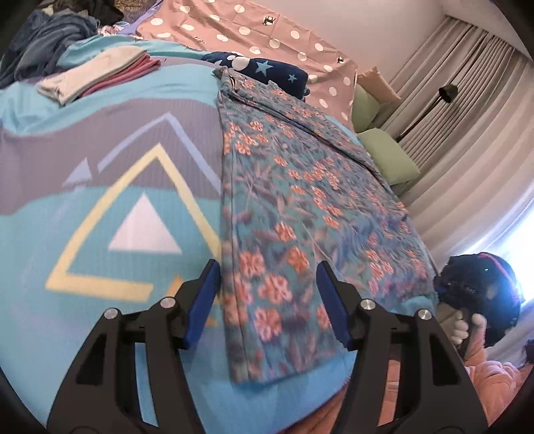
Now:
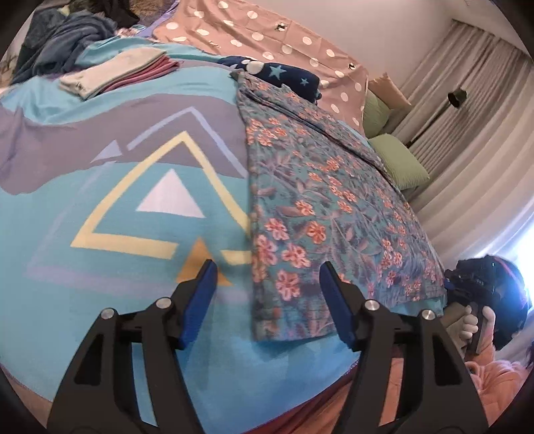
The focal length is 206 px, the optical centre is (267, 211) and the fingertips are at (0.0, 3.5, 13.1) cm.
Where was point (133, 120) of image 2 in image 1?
[108, 130]
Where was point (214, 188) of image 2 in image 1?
[190, 214]
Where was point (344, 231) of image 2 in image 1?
[329, 253]
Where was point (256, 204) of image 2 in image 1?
[231, 232]
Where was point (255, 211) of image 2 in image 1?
[230, 241]
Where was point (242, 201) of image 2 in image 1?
[217, 229]
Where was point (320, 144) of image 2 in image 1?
[309, 145]
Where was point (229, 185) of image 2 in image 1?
[206, 210]
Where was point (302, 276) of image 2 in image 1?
[283, 312]
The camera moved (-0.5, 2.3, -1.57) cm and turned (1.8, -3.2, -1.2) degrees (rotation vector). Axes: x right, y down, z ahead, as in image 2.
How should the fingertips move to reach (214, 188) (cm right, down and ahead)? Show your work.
Match in image 1: (190, 214)
Lens distortion: small
Corrected for the turn = (190, 214) rotated by (-1.8, 3.2, 1.2) degrees = (203, 219)
Disparity in y = 219 - 188 = 31 px
Pixels from centre = 219 - 211 = 8 px
Depth = (focal length * move down - pixels from centre * move ahead) / disparity = (206 * 2.3 - 8 * (-1.57)) / 31 = (473.8 - (-12.56)) / 31 = 486.36 / 31 = 15.7 cm
Right of the camera ~ -4.1 cm
Down from the camera ~ -1.9 cm
From the fingertips = (right, down, depth) - fingertips = (-4.1, -1.9, 15.7) - (0.0, 3.5, 13.1) = (-4.1, -5.4, 2.6) cm
Between the fingers? no
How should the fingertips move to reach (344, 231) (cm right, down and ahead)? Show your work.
Match in image 1: (329, 253)
Lens distortion: small
Corrected for the turn = (329, 253) rotated by (-1.8, 3.2, 1.2) degrees = (341, 262)
Disparity in y = 262 - 231 = 31 px
Pixels from centre = 262 - 211 = 51 px
Depth = (focal length * move down - pixels from centre * move ahead) / disparity = (206 * 2.3 - 51 * (-1.57)) / 31 = (473.8 - (-80.07)) / 31 = 553.87 / 31 = 17.9 cm
Right of the camera ~ 7.1 cm
Down from the camera ~ 1.8 cm
From the fingertips = (right, down, depth) - fingertips = (7.1, 1.8, 17.9) - (0.0, 3.5, 13.1) = (7.1, -1.7, 4.8) cm
Between the fingers? no
